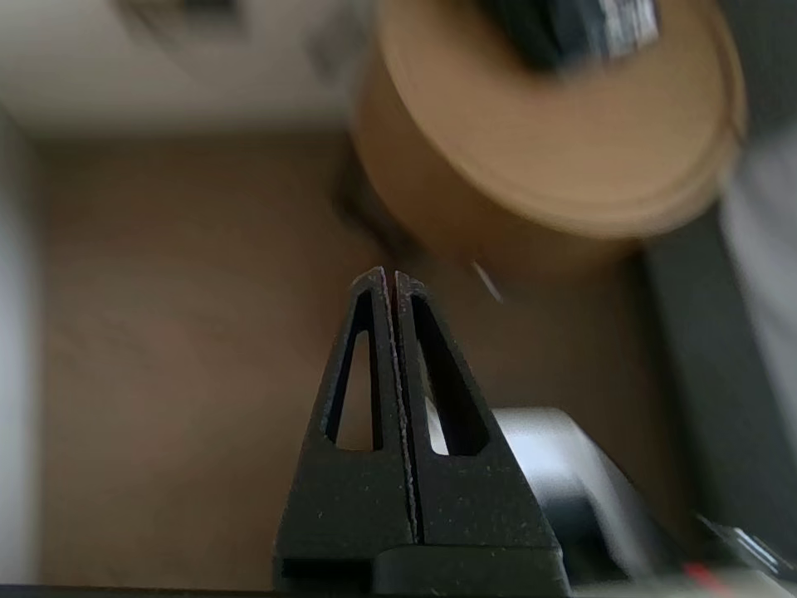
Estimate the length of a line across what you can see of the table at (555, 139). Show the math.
True span: about 41.1 cm
Edge pixels: (353, 139), (735, 139)
Apparent span = 735 - 353 = 382 px
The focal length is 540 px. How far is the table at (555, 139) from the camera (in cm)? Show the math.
Depth = focal length * true span / apparent span = 540 * 41.1 / 382 = 58.1 cm
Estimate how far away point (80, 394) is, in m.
1.020
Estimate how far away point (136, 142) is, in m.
1.151
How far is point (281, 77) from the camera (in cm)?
101.4
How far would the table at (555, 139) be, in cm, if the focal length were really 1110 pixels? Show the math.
Depth = focal length * true span / apparent span = 1110 * 41.1 / 382 = 119.4 cm
